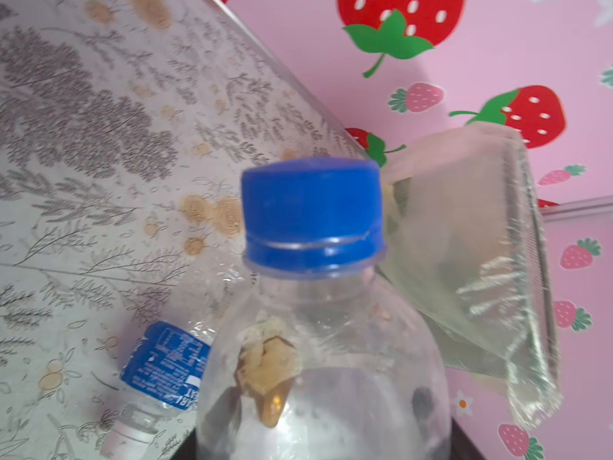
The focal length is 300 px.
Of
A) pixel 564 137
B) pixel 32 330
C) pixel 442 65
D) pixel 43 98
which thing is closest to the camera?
pixel 32 330

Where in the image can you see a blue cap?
(312, 213)

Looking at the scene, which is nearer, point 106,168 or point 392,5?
point 106,168

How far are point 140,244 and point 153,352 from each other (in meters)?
0.10

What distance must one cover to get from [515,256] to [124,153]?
351mm

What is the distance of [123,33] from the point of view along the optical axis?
0.31 meters

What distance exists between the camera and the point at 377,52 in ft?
1.50

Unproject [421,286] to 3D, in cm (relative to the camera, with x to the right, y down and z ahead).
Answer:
(9.9, 4.5, 24.7)

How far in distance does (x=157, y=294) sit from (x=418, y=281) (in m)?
0.24

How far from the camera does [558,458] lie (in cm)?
62.9

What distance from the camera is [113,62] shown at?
300mm

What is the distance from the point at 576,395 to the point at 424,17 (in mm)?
821

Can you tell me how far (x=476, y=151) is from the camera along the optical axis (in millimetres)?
259

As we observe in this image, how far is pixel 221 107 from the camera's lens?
38.1 cm

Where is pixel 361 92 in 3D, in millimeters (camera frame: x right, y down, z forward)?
(100, -229, 527)

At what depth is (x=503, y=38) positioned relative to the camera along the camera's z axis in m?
0.41

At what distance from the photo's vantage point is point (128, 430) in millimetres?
228

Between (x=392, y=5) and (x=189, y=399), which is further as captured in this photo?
(x=392, y=5)
